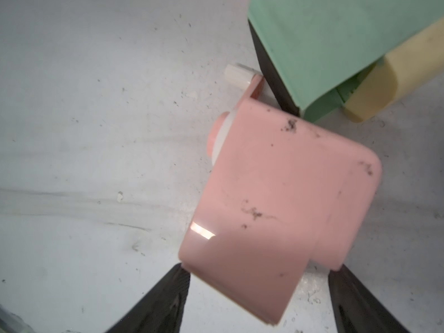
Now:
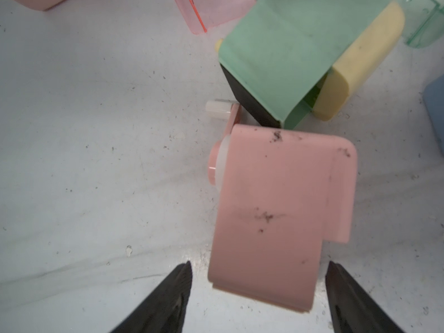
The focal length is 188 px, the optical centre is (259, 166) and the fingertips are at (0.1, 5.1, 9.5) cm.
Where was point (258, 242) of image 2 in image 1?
[239, 238]
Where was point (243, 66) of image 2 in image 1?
[273, 29]
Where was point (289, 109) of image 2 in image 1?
[314, 96]
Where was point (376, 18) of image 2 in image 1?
out of view
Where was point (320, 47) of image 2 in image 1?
[377, 25]
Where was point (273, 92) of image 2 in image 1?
[301, 70]
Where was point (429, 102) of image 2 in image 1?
out of view
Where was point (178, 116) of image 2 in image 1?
[195, 72]
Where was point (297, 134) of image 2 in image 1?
[315, 129]
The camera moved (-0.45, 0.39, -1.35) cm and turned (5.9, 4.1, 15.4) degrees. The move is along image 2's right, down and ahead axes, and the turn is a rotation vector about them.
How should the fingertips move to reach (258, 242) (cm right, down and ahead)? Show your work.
In image 1: (239, 238)
Lens distortion: small
Without the rotation = (239, 238) rotated by (-5.9, -4.1, -15.4) degrees = (248, 266)
Disparity in y = 266 - 242 = 24 px
Pixels from centre = 266 - 166 = 100 px
Depth = (focal length · move down - pixels from centre · move ahead) / disparity = (188 · 0.39 - 100 · (-1.35)) / 24 = (73.32 - (-135)) / 24 = 208.32 / 24 = 8.7 cm
Right of the camera ≈ 0.0 cm
Down from the camera ≈ 3.3 cm
From the fingertips = (right, down, depth) - fingertips = (0.0, 3.3, 8.7) - (0.1, 5.1, 9.5) = (-0.1, -1.8, -0.8) cm
Would closing now pinch that exact spot? no
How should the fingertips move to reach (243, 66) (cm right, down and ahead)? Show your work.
In image 1: (273, 29)
Lens distortion: small, but non-square pixels can throw off triangulation
Depth by eye ≈ 9.2 cm
Right of the camera ≈ -0.8 cm
Down from the camera ≈ -4.5 cm
From the fingertips = (right, down, depth) - fingertips = (-0.8, -4.5, 9.2) - (0.1, 5.1, 9.5) = (-0.9, -9.6, -0.3) cm
Would closing now pinch that exact spot? no
